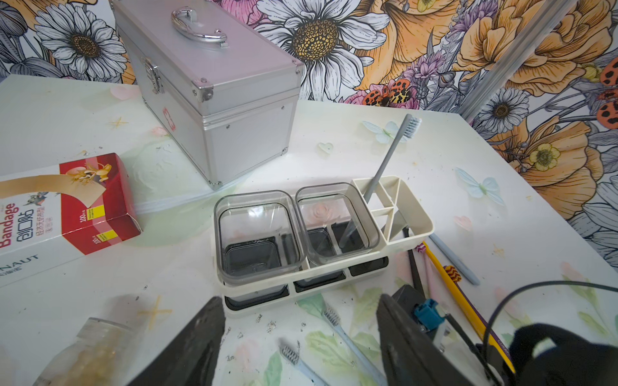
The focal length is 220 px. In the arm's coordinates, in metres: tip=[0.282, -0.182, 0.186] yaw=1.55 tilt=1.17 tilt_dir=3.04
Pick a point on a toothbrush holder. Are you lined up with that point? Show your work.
Toothbrush holder: pixel (334, 277)
Going straight down, the gripper lands at: (269, 351)
Offset right in the picture ≈ 0.076 m
Offset up in the picture ≈ 0.073 m
Picture right, in the arm's axes = (cos(yaw), sin(yaw)) = (cos(1.55), sin(1.55)) = (0.021, 1.000)
Picture up, in the arm's axes = (-sin(yaw), cos(yaw)) = (-1.000, 0.021)
Move = offset right * picture right + offset up * picture up = 0.076 * (0.021, 1.000) + 0.073 * (-1.000, 0.021) = (-0.071, 0.078) m
Target = tip + move = (0.282, -0.182) + (-0.071, 0.078) = (0.211, -0.104) m
Length of the move = sqrt((-0.071)^2 + 0.078^2) = 0.105 m
Lined up (within 0.02 m)? 0.105 >= 0.02, so no
